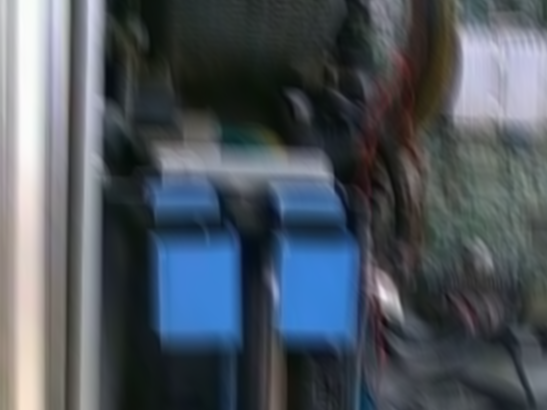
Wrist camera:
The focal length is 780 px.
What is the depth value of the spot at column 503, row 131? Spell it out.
Thirty-five centimetres
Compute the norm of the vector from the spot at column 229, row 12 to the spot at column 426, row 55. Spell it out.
Eight centimetres
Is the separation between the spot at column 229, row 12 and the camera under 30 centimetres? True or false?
True
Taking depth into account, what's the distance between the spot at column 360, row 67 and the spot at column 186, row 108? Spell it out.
Seven centimetres
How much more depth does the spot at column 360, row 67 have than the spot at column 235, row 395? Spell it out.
Nine centimetres
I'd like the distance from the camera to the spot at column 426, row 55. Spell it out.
Twenty-eight centimetres
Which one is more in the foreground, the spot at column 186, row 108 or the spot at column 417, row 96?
The spot at column 417, row 96
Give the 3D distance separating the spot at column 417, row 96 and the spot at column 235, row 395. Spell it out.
Thirteen centimetres
